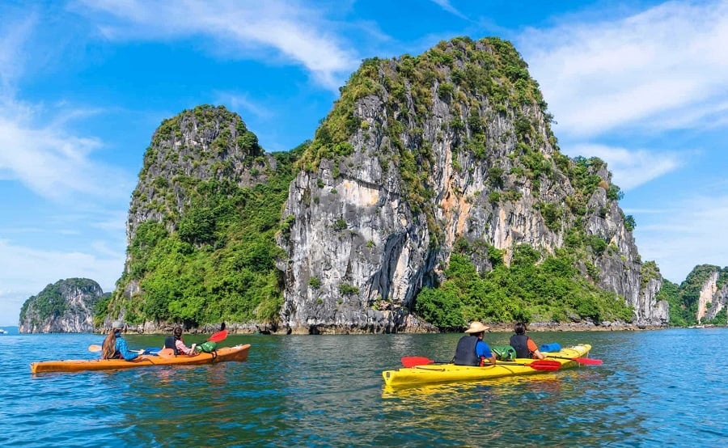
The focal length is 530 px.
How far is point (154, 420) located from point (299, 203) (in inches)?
1839

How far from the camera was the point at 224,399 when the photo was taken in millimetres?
13453

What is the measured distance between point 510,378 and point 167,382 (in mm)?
10765

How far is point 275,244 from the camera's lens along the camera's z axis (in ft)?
206

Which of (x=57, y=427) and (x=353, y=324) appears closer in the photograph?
(x=57, y=427)

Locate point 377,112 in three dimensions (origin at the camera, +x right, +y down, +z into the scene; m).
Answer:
(1.49, -12.55, 59.03)

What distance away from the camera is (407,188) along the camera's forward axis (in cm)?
5912

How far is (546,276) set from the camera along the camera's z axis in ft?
243

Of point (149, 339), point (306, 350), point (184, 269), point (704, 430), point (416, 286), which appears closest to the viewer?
point (704, 430)

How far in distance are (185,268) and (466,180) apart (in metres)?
41.2

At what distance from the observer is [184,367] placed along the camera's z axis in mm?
20938

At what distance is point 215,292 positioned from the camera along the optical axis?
6525 centimetres

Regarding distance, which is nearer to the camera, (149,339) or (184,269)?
(149,339)

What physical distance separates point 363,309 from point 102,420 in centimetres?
4092

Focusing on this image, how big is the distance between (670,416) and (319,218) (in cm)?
4444

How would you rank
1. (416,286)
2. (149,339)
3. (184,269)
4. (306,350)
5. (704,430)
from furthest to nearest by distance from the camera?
1. (184,269)
2. (416,286)
3. (149,339)
4. (306,350)
5. (704,430)

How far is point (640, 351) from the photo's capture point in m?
29.8

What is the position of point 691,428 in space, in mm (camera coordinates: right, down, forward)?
(6785, 4235, 10930)

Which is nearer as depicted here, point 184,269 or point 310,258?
point 310,258

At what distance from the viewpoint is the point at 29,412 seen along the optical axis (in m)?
12.3

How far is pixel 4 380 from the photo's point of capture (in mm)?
17922

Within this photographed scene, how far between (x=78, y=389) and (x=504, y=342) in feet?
90.4

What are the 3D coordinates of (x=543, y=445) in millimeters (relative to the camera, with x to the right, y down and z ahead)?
(3160, 3902, 9297)
